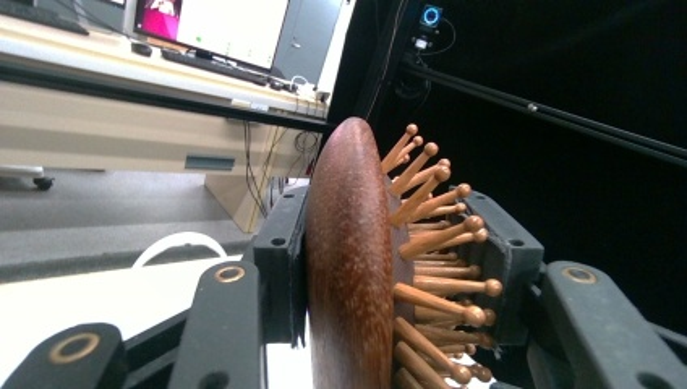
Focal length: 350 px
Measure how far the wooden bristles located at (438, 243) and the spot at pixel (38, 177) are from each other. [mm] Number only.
2006

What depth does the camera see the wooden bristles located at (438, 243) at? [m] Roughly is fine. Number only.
0.09

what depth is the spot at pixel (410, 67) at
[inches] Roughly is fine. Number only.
56

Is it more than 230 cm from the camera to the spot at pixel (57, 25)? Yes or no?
No

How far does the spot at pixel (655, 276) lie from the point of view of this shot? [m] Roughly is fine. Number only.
0.93

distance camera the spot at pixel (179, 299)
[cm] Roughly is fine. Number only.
45

